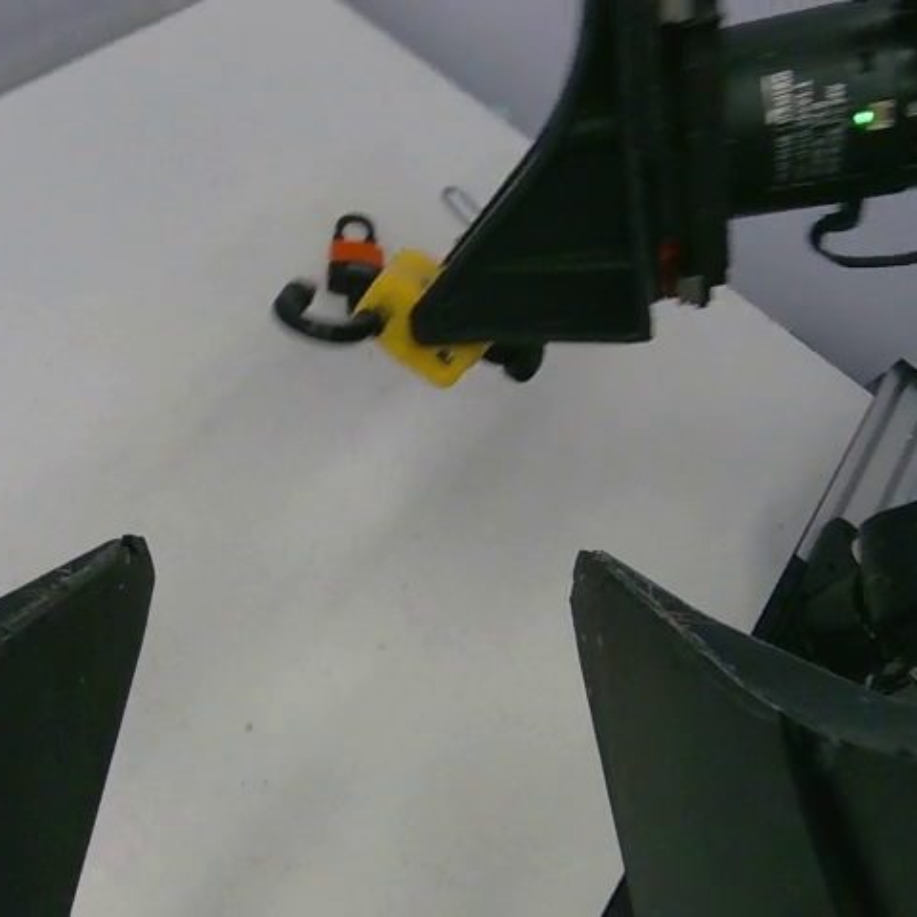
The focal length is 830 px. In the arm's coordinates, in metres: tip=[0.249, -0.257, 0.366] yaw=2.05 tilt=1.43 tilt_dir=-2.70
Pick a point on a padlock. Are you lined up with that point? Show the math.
Padlock: at (390, 295)
Where the gripper would land if it went straight down: (214, 824)
Gap right in the picture ~ 0.025 m
Gap up in the picture ~ 0.135 m
Picture right, in the arm's axes = (cos(yaw), sin(yaw)) = (cos(2.05), sin(2.05)) = (-0.461, 0.887)
Picture up, in the arm's axes = (-sin(yaw), cos(yaw)) = (-0.887, -0.461)
Move = gap right * picture right + gap up * picture up = 0.025 * (-0.461, 0.887) + 0.135 * (-0.887, -0.461) = (-0.131, -0.040) m
Target = tip + move = (0.249, -0.257) + (-0.131, -0.040) = (0.118, -0.297) m
Distance to move = sqrt((-0.131)**2 + (-0.040)**2) = 0.137 m
Lined up (within 0.02 m)? 0.137 >= 0.02, so no
